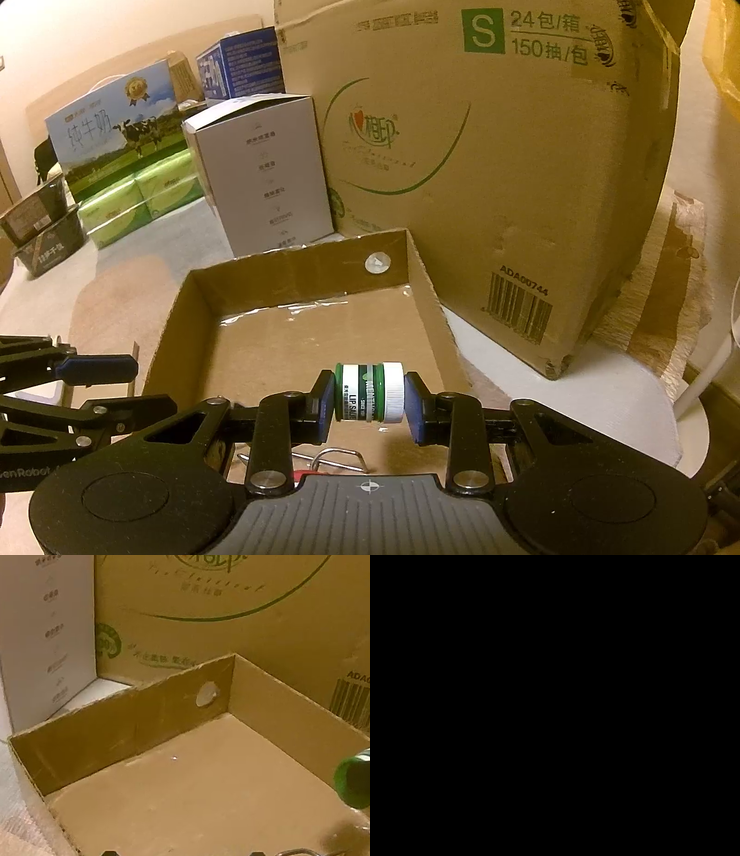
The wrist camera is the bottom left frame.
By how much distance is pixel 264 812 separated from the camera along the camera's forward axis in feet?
0.975

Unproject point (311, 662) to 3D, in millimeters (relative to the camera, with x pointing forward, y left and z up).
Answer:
(344, -109, 39)

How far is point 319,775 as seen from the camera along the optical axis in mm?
330

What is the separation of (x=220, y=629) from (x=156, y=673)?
0.088 m

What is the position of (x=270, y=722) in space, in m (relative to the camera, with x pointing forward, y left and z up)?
(0.356, -0.075, -0.014)

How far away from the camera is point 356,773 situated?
198 mm

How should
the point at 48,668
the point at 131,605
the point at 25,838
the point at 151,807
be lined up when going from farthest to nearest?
the point at 131,605 → the point at 48,668 → the point at 151,807 → the point at 25,838

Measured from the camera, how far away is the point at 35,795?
0.727 feet

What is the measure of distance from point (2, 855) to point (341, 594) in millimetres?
317

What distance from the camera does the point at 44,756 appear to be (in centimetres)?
27.4

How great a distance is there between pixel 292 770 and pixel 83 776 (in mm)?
172

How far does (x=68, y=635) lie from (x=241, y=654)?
15.9 cm

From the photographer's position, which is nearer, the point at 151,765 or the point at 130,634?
the point at 151,765

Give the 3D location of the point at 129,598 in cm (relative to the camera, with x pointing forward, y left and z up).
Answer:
(37.8, 5.1, 10.2)

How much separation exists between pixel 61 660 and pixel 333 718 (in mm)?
243

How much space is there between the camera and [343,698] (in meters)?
0.349

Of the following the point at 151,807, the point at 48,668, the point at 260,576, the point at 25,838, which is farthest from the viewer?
the point at 48,668

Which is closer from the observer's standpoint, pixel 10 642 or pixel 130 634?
pixel 10 642

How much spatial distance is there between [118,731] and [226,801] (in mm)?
98

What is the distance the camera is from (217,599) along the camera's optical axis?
347mm

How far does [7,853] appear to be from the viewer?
9.76 inches

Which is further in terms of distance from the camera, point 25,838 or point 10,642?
point 10,642

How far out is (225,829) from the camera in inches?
11.07
